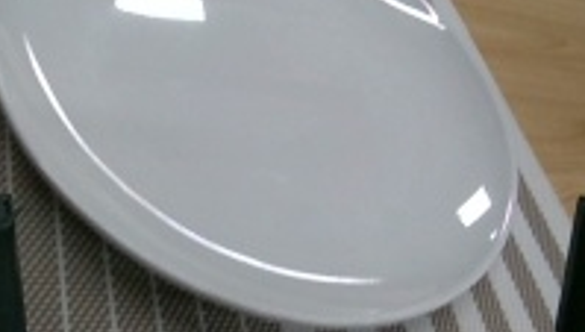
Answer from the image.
**Question:** Is it the case that the spot at x=368, y=324 is closer to the camera than the spot at x=442, y=136?
**Answer:** yes

**Question:** Distance between the spot at x=548, y=107 and the spot at x=368, y=324 please
Give it in inches.
**Answer:** roughly 7.7 in

**Question:** what is distance of the spot at x=72, y=260 to the camera
Give it in inches.
**Answer:** roughly 6.8 in

**Question:** in the picture how much farther away the spot at x=548, y=107 is than the spot at x=174, y=218
Give it in inches.
**Answer:** roughly 5.7 in

**Question:** Distance of the spot at x=124, y=118 from the lens (inches)?
**Answer:** roughly 8.1 in

